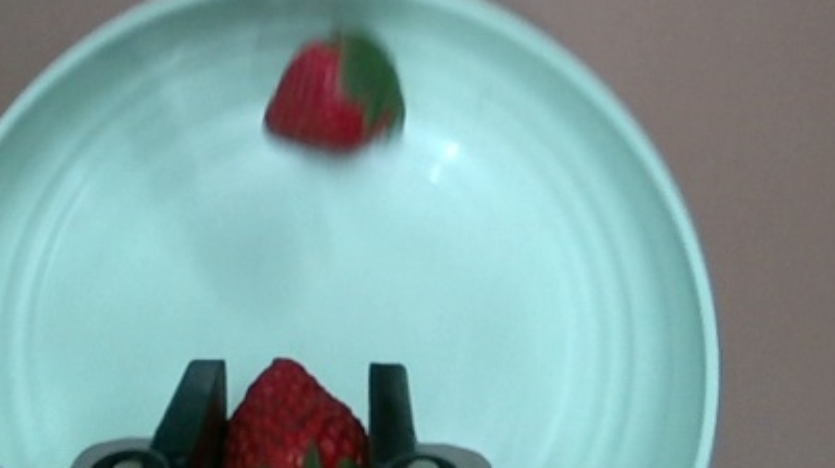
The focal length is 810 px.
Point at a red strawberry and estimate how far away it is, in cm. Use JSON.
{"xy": [336, 100], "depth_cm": 19.9}
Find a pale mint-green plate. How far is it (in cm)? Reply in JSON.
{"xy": [128, 236], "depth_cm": 21.8}
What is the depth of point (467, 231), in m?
0.223
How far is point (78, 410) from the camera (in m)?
0.216
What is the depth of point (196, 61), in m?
0.212
